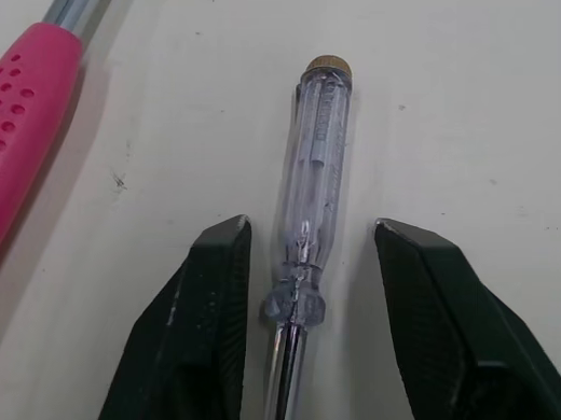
<question>Under 0.04 meters from the camera, pixel (96,360)? (Y/N)</question>
<answer>N</answer>
<question>Find the depth of pixel (249,63). I need it in m. Roughly is fine.</question>
<answer>0.12 meters</answer>
<question>the depth at pixel (352,355), in m? Roughly is fine.</question>
<answer>0.09 meters</answer>
<question>Estimate how far from the lens pixel (64,311) is. I need it in m. Roughly is fine.</question>
<answer>0.09 meters</answer>
<question>Distance between pixel (313,77) and pixel (352,355) please
I need it in m. Roughly is fine.</question>
<answer>0.07 meters</answer>
<question>For this image, determine the depth of pixel (43,61). I need it in m. Roughly is fine.</question>
<answer>0.10 meters</answer>
